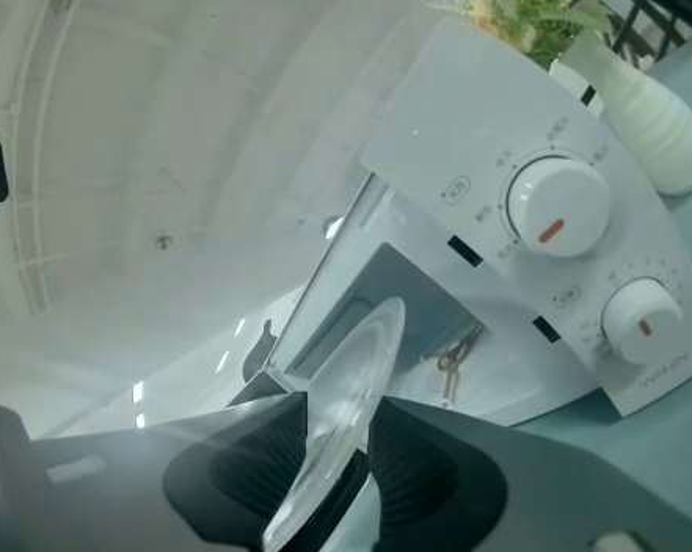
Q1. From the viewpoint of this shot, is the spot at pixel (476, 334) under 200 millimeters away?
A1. No

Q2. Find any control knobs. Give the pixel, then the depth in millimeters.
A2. (557, 209), 69 millimeters

